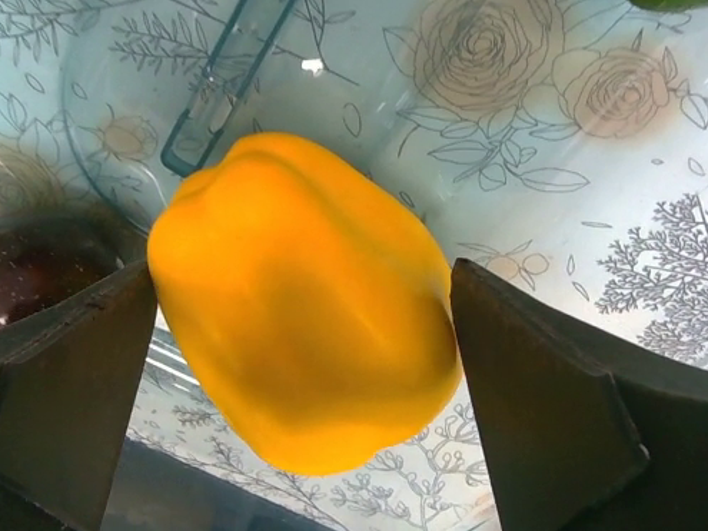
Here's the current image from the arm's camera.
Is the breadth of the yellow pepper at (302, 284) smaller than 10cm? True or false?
true

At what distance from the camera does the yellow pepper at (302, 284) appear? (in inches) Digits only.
5.1

